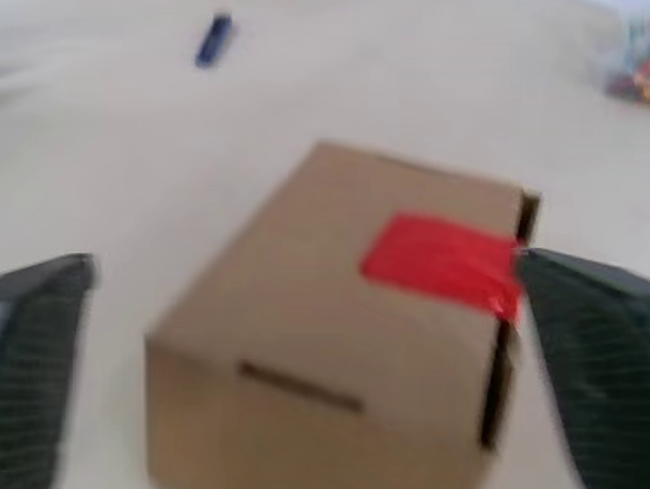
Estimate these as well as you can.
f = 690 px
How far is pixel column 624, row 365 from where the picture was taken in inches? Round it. It's roughly 3 inches from the lens.
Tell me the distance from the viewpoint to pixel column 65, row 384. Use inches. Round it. Maybe 3 inches.
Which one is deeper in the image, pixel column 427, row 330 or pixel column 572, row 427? That's pixel column 427, row 330.
